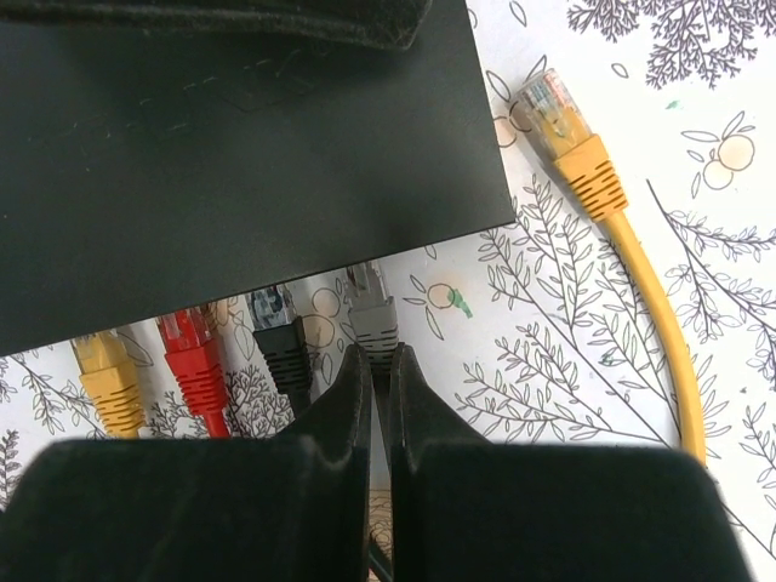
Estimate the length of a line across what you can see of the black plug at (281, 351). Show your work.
Real size ≈ 1.3 cm
Edge pixels: (263, 355), (305, 347)
Size in the image = √((305 - 263)² + (355 - 347)²) = 43 px
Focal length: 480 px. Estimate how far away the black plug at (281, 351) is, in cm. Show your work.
Depth = focal length · real size / size in the image = 480 · 1.3 / 43 = 14.5 cm
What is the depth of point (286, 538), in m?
0.033
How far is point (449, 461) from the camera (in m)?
0.034
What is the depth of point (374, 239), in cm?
12.4
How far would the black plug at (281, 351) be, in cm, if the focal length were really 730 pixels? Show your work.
Depth = focal length · real size / size in the image = 730 · 1.3 / 43 = 22.1 cm
